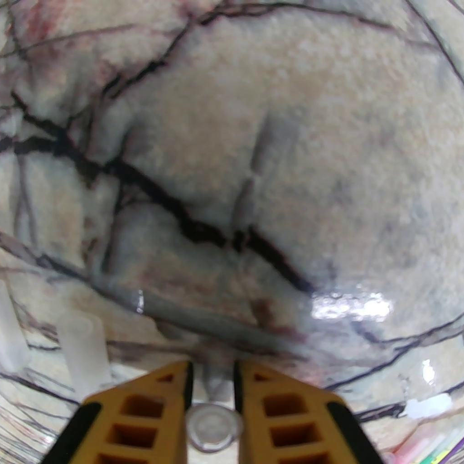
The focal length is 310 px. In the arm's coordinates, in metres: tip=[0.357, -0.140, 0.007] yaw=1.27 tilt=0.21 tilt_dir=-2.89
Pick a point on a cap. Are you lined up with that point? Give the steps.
Cap: at (213, 426)
Going straight down, the gripper lands at: (197, 362)
Error right in the image ≈ 0.007 m
Error up in the image ≈ 0.006 m, ignoring height (the point only appears below the landing spot because of the viewpoint)
Image right, in the arm's axes = (cos(yaw), sin(yaw)) = (cos(1.27), sin(1.27)) = (0.296, 0.955)
Image up, in the arm's axes = (-sin(yaw), cos(yaw)) = (-0.955, 0.296)
Move = error right · image right + error up · image up = 0.007 · (0.296, 0.955) + 0.006 · (-0.955, 0.296) = (-0.004, 0.008) m
New position = tip + move = (0.357, -0.140) + (-0.004, 0.008) = (0.353, -0.132) m
Length of the move = √((-0.004)² + 0.008²) = 0.009 m
Lined up (within 0.02 m)? 0.009 < 0.02, so yes
